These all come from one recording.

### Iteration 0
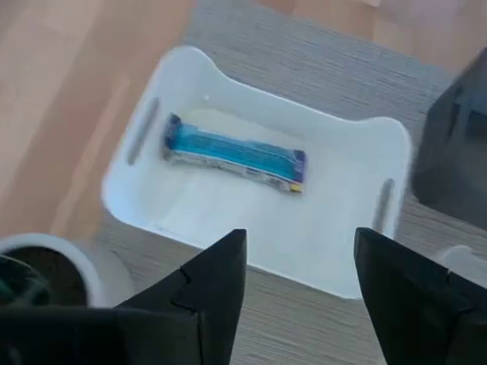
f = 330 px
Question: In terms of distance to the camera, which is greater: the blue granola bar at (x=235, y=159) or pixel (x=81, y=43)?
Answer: pixel (x=81, y=43)


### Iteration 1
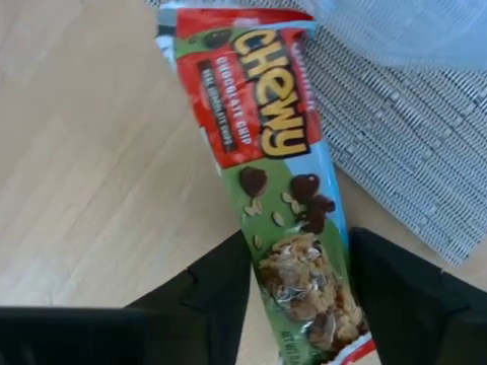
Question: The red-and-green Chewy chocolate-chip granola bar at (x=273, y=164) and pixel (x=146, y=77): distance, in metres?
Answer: 0.050

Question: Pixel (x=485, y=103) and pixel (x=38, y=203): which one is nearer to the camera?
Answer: pixel (x=485, y=103)

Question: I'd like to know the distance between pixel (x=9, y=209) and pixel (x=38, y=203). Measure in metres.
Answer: 0.011

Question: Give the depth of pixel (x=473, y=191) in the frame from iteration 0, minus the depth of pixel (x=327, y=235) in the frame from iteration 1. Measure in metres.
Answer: 0.158

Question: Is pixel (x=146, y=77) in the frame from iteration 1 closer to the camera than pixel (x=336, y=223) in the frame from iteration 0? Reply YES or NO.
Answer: YES

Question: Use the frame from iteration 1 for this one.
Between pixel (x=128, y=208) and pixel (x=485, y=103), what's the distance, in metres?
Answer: 0.119

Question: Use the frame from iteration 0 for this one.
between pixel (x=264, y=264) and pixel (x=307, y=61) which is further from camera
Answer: pixel (x=307, y=61)

